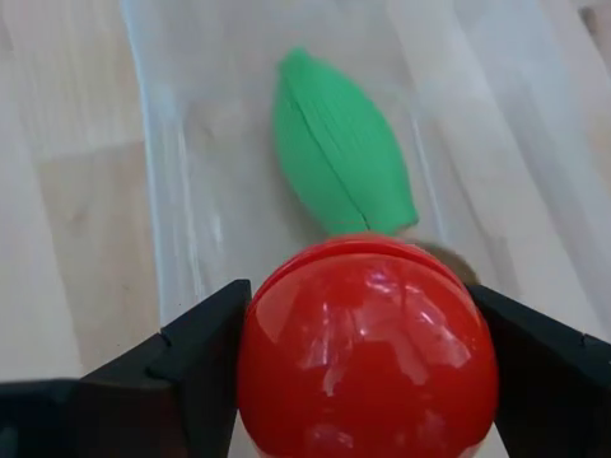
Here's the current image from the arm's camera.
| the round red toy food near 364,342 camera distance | 0.07 metres |
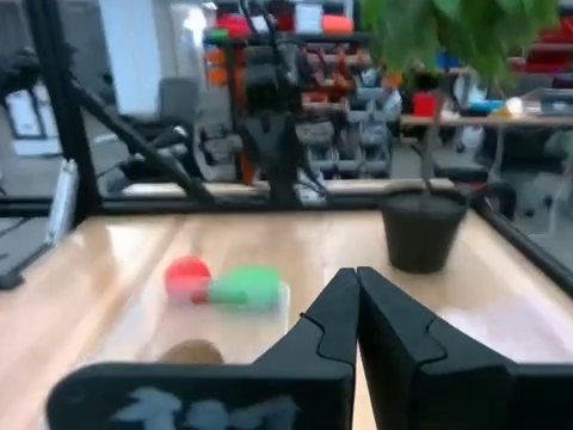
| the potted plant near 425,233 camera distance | 0.47 metres |
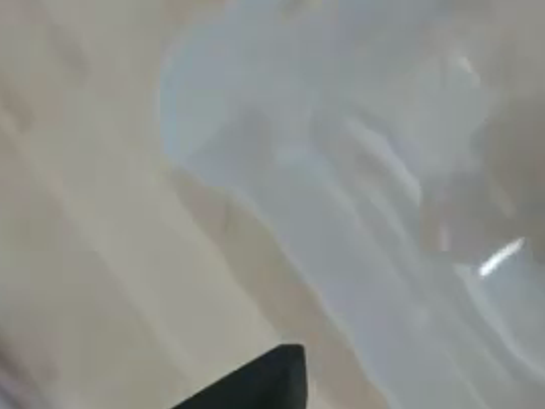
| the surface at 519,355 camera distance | 0.22 metres |
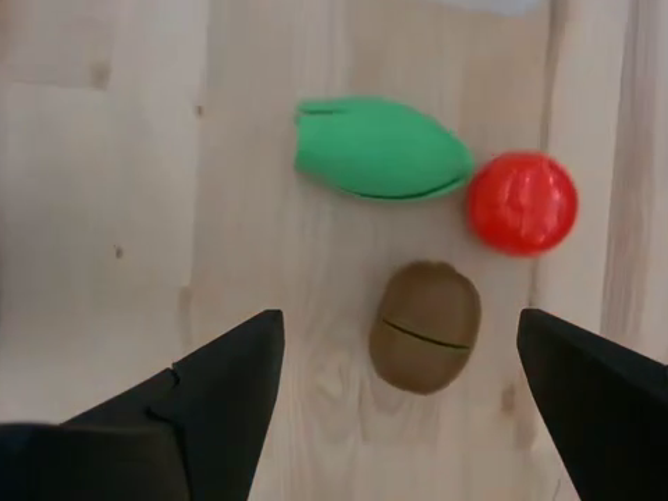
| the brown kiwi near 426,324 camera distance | 0.21 metres |
